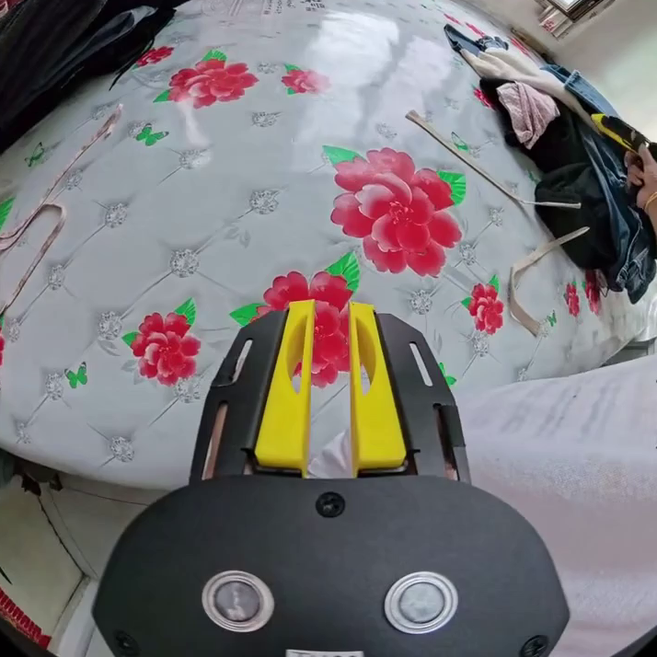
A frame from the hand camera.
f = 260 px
Query: Give the depth of the spot at pixel (537, 223) relative to the camera. [cm]
Result: 48.2
Query: Under 90 centimeters from the camera, the spot at pixel (476, 251)? Answer yes or no.
Result: yes
Query: What is the distance between the camera and the spot at pixel (159, 472)? [cm]
Result: 28.9
Query: I need the actual distance from the spot at pixel (141, 417) to the spot at pixel (222, 178), not the on-screen one. [cm]
Result: 35.6
Query: How far is the spot at pixel (476, 251) away from the spot at pixel (522, 298)? [cm]
Result: 15.6
Query: What's the distance to the spot at pixel (222, 178) from the camera position? [cm]
Result: 32.5
Query: what depth is the spot at pixel (340, 142) at
[cm]
Result: 37.0
Query: does the camera sit more than 60 centimeters from the spot at pixel (141, 417)
Answer yes or no.
Result: no
